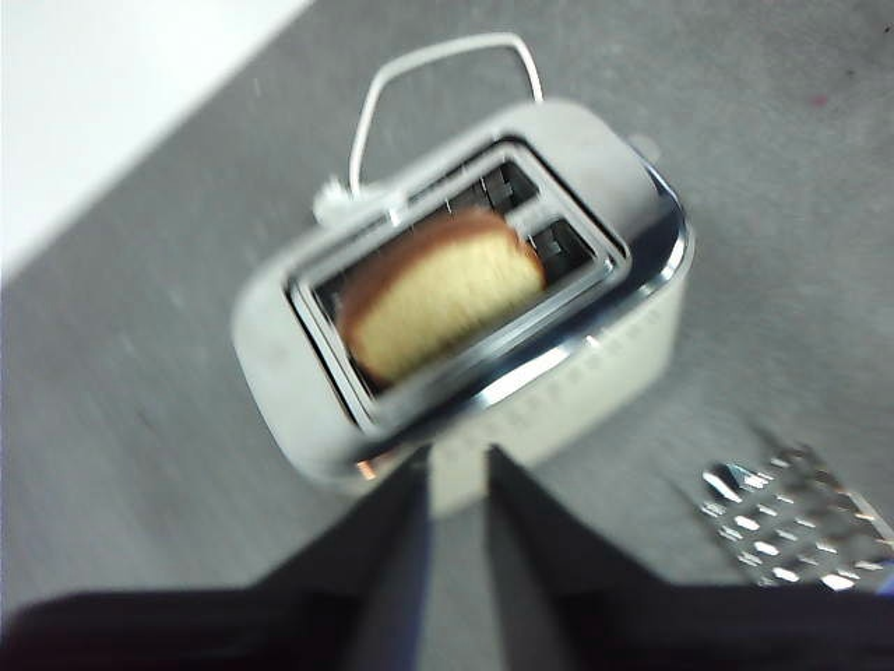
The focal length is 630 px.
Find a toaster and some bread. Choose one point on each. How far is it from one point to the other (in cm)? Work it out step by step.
Toaster: at (535, 380), depth ≈ 32.0 cm
Bread: at (457, 273), depth ≈ 31.8 cm
Offset across the image ≈ 6.7 cm
Depth offset = 32.0 - 31.8 = 0.2 cm
Distance = √(offset across the image² + depth offset²) = √(6.7² + 0.2²) = 6.7 cm
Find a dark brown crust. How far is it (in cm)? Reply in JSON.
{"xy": [373, 278], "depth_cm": 31.8}
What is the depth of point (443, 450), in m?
0.34
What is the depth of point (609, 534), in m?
0.45
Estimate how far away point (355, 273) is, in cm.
36.7
